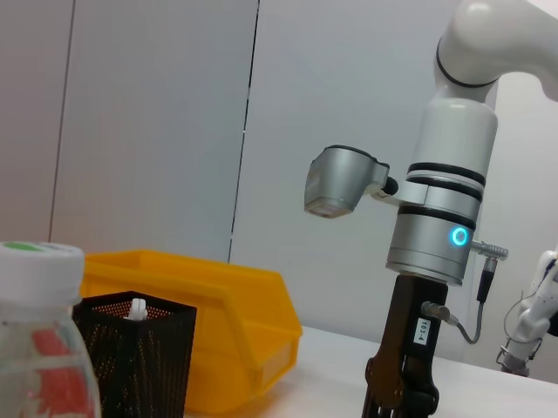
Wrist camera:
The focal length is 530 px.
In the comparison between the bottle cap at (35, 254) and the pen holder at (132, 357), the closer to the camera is the bottle cap.
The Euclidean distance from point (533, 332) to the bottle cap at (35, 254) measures 191.7 cm.
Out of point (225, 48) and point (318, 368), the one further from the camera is point (225, 48).
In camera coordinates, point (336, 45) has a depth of 88.3 cm.
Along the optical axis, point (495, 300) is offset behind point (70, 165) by 183.4 cm.
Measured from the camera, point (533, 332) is 180.3 cm away.
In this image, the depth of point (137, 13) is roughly 65.6 cm.
